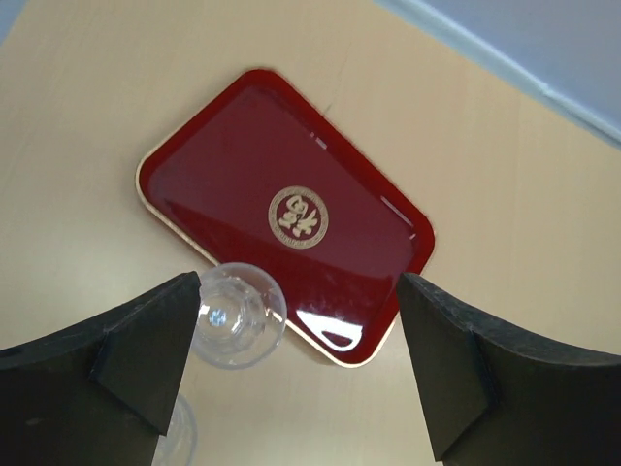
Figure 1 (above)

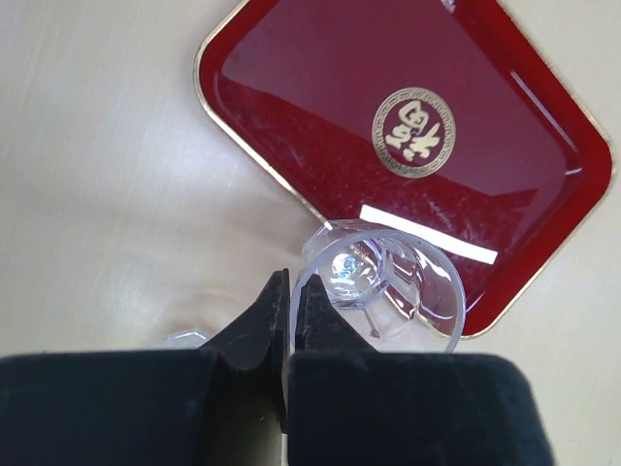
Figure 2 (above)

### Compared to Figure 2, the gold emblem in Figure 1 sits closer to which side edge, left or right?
left

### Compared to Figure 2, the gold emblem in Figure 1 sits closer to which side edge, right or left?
left

